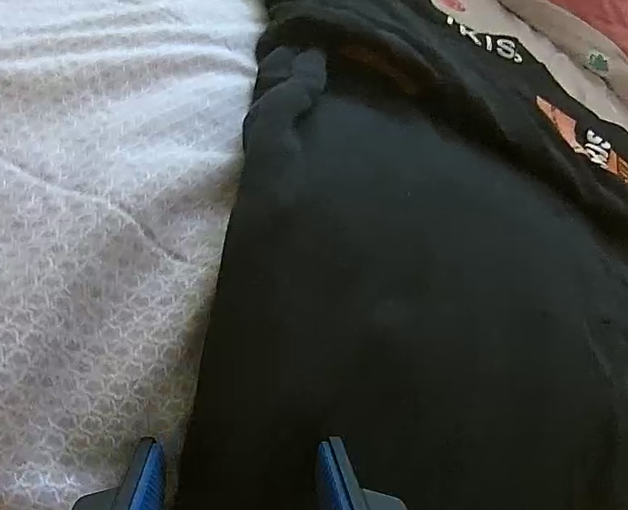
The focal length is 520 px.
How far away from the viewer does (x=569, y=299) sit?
8.17 inches

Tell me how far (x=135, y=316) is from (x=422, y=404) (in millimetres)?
79

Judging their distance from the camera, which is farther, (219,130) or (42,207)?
(219,130)

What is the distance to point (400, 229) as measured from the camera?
167mm

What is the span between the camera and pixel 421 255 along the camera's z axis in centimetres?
16.5

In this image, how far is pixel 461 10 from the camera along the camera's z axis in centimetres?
49.2

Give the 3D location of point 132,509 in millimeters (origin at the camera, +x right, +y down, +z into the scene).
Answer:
(-31, 45, 79)

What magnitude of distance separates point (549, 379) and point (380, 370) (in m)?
0.080

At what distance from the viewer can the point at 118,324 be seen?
11.2 cm

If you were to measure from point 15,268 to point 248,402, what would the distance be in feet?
0.205

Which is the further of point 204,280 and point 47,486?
point 204,280

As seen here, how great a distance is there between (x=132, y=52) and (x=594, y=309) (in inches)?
8.93

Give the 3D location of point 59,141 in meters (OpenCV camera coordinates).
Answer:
(-0.072, -0.035, 0.133)

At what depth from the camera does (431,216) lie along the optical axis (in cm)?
18.3

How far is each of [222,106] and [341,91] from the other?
66 mm

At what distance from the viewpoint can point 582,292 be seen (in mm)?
221

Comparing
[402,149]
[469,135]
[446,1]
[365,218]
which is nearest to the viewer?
[365,218]

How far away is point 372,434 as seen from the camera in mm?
123

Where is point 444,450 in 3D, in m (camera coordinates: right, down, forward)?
(0.037, 0.052, 0.132)

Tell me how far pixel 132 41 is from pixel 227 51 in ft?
0.143

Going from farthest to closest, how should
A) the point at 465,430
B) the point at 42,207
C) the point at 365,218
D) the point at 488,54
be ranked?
the point at 488,54 > the point at 365,218 > the point at 465,430 > the point at 42,207

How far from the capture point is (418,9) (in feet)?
1.272

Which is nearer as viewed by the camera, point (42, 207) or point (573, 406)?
point (42, 207)
